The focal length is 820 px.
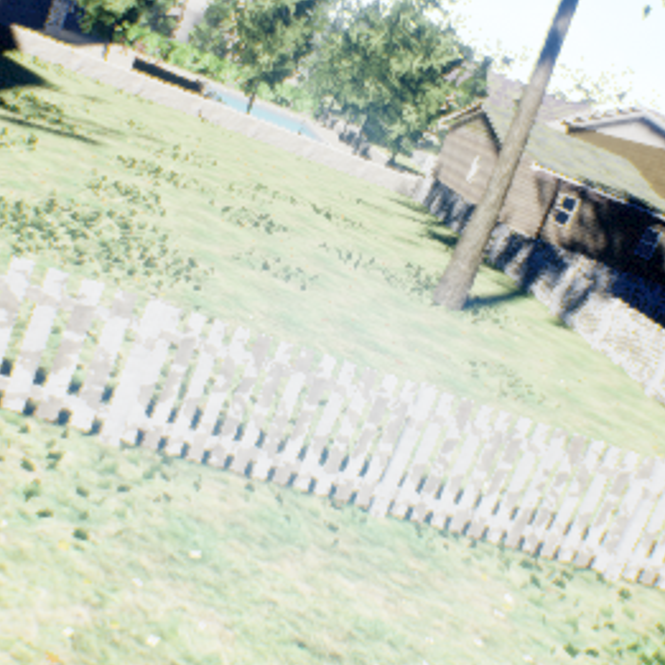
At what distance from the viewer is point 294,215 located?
2043cm

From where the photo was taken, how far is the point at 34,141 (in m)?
16.7

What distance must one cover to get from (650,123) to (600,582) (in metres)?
46.5

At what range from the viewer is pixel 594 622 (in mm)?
7404

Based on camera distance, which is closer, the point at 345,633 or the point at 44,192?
the point at 345,633

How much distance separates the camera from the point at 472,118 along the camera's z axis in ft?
162

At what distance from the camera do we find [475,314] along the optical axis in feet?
56.5

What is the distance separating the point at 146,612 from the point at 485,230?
1255 centimetres

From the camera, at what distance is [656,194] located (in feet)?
150

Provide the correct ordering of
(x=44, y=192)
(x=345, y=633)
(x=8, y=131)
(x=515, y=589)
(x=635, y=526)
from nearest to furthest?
1. (x=345, y=633)
2. (x=515, y=589)
3. (x=635, y=526)
4. (x=44, y=192)
5. (x=8, y=131)

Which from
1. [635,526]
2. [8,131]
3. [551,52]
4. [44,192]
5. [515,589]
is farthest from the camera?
[8,131]

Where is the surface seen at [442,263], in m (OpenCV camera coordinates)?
(3.03, -2.01, 22.07)

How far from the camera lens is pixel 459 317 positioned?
54.4 ft

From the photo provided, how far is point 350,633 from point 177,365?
8.08 feet

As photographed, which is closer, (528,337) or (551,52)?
(551,52)

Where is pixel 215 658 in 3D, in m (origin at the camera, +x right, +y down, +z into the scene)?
(-0.69, 1.92, 5.28)

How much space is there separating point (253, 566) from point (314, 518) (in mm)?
1054

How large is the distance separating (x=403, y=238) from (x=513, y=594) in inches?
678

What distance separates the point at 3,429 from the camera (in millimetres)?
6673

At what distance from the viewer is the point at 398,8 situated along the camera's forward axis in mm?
43703

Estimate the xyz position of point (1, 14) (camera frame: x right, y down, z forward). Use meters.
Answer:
(-15.35, -14.97, 36.65)

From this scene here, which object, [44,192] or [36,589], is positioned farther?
[44,192]

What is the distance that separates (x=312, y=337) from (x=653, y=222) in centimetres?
3061
